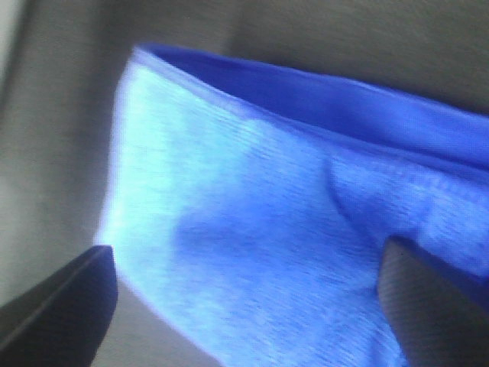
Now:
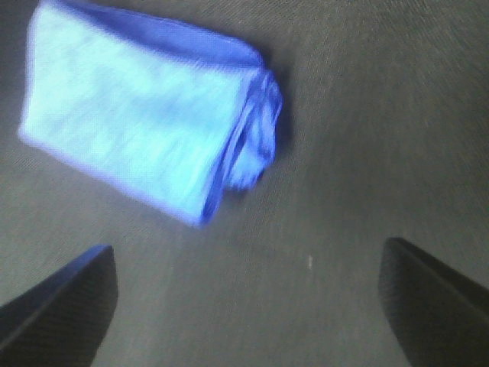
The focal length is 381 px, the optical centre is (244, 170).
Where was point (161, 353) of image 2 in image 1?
out of view
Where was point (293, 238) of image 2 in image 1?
out of view
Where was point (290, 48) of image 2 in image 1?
out of view
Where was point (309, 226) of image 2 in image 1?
out of view
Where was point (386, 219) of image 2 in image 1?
out of view
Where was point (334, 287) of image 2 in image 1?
out of view
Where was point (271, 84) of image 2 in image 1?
out of view
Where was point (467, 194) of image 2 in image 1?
out of view
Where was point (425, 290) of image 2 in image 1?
on the gripper
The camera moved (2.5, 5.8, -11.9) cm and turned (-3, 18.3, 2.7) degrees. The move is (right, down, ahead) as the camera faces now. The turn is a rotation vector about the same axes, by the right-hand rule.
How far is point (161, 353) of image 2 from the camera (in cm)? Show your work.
Match in image 1: out of view, so can't triangulate
Depth ≈ 30.6 cm
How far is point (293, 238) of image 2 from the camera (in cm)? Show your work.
Match in image 1: out of view, so can't triangulate
Depth ≈ 26.3 cm
